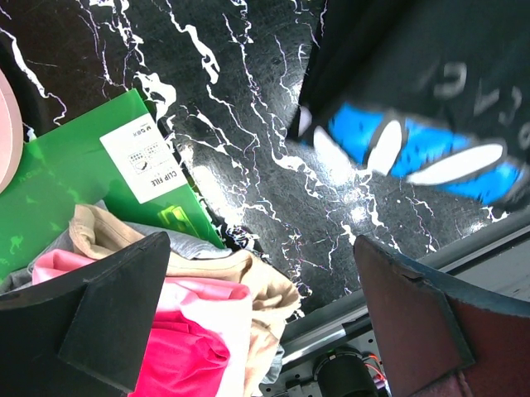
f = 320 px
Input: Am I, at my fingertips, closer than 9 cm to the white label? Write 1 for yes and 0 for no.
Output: 0
